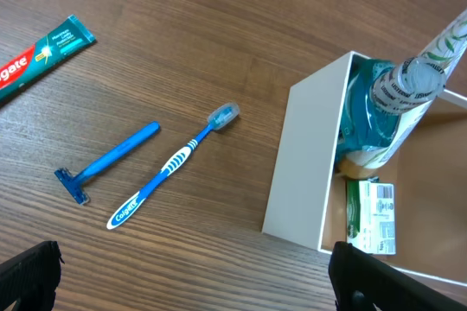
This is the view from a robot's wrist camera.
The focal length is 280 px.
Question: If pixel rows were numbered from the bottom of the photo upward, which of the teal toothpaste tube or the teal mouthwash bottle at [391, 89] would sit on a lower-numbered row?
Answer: the teal mouthwash bottle

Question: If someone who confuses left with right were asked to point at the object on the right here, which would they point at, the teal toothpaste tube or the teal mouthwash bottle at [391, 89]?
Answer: the teal toothpaste tube

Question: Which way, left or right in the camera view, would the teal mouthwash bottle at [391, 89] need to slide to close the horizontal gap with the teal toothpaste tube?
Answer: left

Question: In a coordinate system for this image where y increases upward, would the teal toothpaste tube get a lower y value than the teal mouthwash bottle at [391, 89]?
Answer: no

